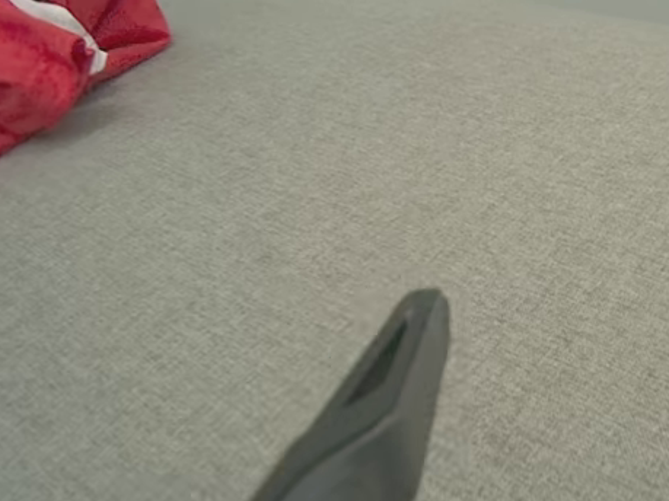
Relative to the camera, the spot at [609, 270] sits at a depth of 0.206 m.
The distance between the lens and the spot at [408, 60] is 0.369 m.
Taking depth into account, the spot at [408, 60] and the spot at [408, 417] are 0.307 m apart.
The estimated depth of the spot at [349, 315] from the camera is 0.226 m.
The real-world distance between the spot at [461, 491] and the spot at [209, 350] is approximately 0.097 m.
The 3D distance between the spot at [322, 34] and the spot at [349, 315] comes to 0.244 m.
Between the spot at [461, 491] and the spot at [322, 34], the lens is nearest to the spot at [461, 491].
The spot at [209, 350] has a depth from the camera of 0.236 m.
